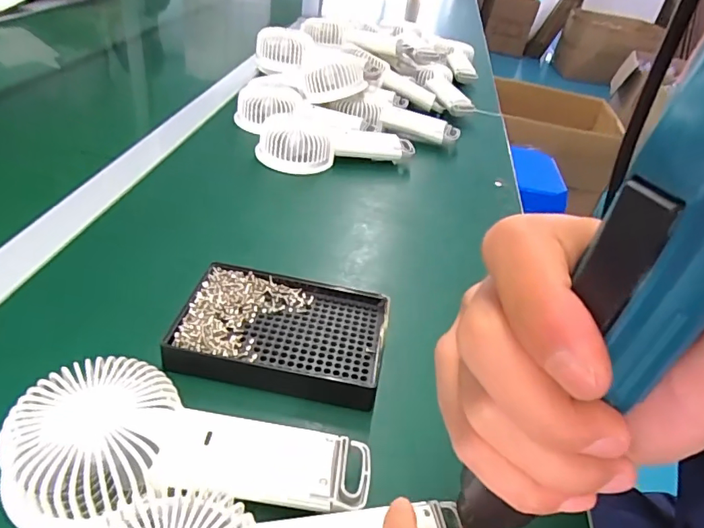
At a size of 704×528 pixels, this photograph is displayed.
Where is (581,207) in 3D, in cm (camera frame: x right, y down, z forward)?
(85.1, -21.2, 179.4)

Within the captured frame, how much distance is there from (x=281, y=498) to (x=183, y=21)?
5.128 feet

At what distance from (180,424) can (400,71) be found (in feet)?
2.146

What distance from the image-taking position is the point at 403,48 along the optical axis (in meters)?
0.729

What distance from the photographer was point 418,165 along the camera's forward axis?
2.011 ft

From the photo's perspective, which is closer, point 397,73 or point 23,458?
point 23,458

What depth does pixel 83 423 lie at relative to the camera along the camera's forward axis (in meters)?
0.240

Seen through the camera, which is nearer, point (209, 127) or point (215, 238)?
point (215, 238)

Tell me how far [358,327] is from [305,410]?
0.071m

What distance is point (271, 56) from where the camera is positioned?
672mm

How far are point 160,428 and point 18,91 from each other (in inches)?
25.11

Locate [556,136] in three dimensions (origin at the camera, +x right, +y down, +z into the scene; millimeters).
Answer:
(695, -435, 1644)

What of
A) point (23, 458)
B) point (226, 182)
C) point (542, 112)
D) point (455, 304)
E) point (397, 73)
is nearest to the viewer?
point (23, 458)

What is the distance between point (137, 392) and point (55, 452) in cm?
4.2

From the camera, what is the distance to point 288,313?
352 mm

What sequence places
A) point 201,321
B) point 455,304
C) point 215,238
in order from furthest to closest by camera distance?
point 215,238
point 455,304
point 201,321

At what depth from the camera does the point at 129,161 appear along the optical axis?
20.64 inches

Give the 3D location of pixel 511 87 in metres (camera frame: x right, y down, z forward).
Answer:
(0.614, -0.680, 1.860)

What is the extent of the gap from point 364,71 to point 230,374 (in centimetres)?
48.6

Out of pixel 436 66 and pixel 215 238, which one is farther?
pixel 436 66

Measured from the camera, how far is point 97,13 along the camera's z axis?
95.4 centimetres

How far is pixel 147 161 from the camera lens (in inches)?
21.48

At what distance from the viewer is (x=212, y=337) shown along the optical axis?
1.049 feet
